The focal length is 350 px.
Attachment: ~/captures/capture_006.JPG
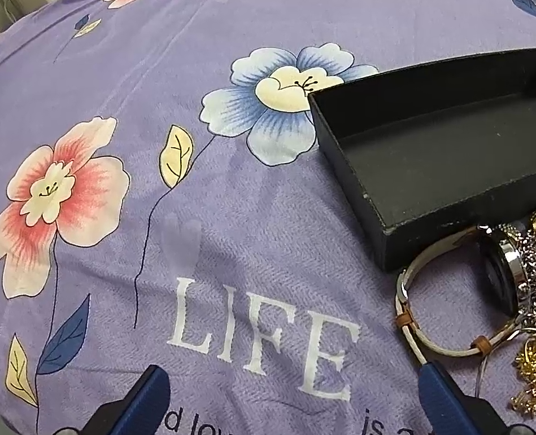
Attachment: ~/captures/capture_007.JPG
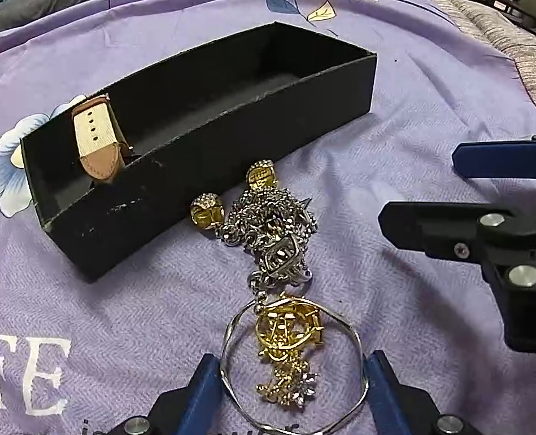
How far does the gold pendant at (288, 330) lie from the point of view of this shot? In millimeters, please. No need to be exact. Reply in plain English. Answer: Along the camera's viewing axis, the gold pendant at (288, 330) is 120 millimetres out.
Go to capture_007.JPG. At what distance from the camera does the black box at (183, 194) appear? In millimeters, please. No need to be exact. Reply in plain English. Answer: Looking through the camera, the black box at (183, 194) is about 157 millimetres away.
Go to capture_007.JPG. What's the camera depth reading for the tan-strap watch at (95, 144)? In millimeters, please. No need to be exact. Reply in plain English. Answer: Judging by eye, the tan-strap watch at (95, 144) is 124 millimetres from the camera.
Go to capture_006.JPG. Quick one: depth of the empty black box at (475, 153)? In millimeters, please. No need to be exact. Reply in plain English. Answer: Seen from the camera, the empty black box at (475, 153) lies at a depth of 181 millimetres.
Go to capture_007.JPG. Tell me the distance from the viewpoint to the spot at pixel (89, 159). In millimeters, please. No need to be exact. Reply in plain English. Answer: The spot at pixel (89, 159) sits 121 millimetres from the camera.
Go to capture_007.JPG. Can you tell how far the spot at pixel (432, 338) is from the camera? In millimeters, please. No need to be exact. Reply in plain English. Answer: Looking through the camera, the spot at pixel (432, 338) is about 115 millimetres away.
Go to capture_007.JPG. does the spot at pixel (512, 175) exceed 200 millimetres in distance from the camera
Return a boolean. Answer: False
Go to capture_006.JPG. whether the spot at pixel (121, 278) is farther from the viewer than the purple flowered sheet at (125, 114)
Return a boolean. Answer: False
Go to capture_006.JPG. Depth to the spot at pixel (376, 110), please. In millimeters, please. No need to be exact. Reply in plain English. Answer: The spot at pixel (376, 110) has a depth from the camera of 193 millimetres.
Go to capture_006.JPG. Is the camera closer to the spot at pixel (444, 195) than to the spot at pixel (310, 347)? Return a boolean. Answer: False
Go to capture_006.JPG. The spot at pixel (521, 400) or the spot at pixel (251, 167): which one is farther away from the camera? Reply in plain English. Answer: Of the pair the spot at pixel (521, 400) and the spot at pixel (251, 167), the one farther out is the spot at pixel (251, 167).
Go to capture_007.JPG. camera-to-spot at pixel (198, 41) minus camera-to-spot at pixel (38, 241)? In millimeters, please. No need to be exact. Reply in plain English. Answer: The spot at pixel (198, 41) is farther from the camera than the spot at pixel (38, 241) by 162 millimetres.
